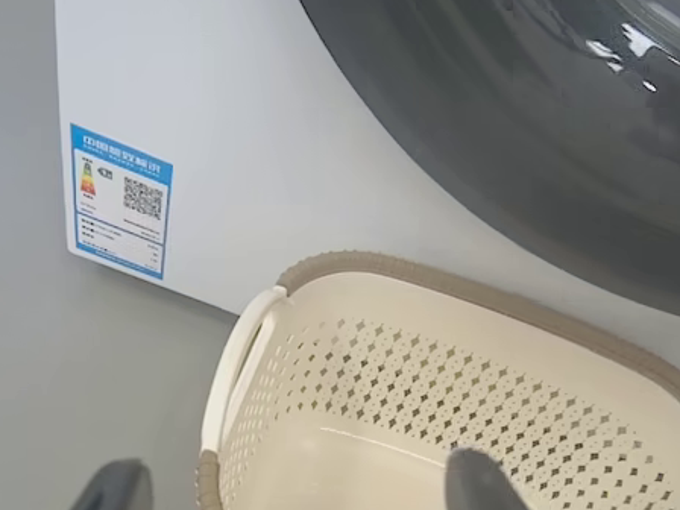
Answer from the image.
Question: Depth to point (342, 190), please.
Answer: 42.8 cm

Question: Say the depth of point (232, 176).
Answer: 44.2 cm

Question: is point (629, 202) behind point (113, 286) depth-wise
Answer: no

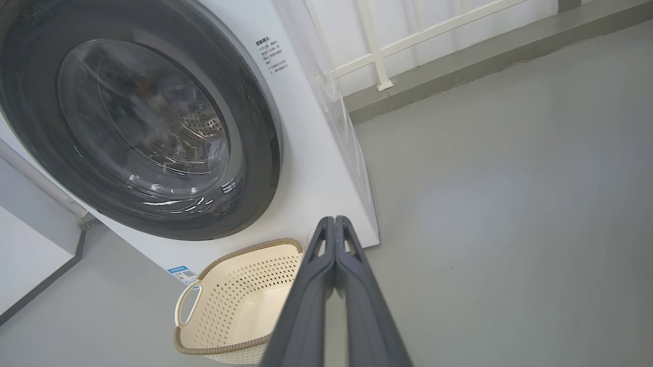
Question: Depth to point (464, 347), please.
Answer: 38.3 cm

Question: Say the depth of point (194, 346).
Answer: 48.5 cm

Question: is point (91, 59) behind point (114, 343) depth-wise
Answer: no

